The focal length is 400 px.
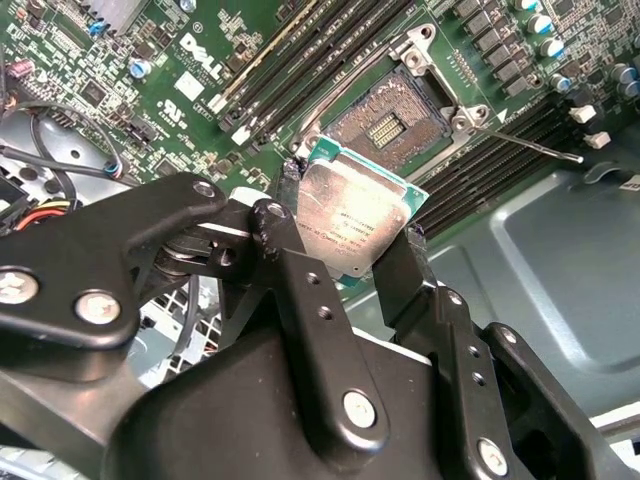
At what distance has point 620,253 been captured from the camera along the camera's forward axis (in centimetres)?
19.0

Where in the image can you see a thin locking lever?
[530, 143]

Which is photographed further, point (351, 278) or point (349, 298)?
point (349, 298)

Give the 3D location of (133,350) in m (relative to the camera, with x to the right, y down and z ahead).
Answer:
(-0.108, 0.066, 0.230)

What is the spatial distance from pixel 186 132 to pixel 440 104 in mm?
151

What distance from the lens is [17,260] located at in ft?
0.205

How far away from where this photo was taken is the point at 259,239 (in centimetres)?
10.8

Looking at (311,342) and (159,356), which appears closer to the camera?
(311,342)

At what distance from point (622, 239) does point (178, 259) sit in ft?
0.681

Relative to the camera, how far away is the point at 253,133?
0.231 m

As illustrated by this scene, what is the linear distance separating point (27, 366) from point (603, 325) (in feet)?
0.677

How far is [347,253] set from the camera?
15.2cm

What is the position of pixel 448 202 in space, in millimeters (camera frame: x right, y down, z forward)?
(85, -23, 259)

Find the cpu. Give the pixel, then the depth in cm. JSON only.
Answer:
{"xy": [350, 225], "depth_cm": 14.6}

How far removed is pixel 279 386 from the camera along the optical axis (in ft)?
0.224

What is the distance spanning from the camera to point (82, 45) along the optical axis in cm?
21.4

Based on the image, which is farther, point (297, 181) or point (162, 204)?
point (297, 181)

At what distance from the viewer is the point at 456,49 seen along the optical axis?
0.686 ft

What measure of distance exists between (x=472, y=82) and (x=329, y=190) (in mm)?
131
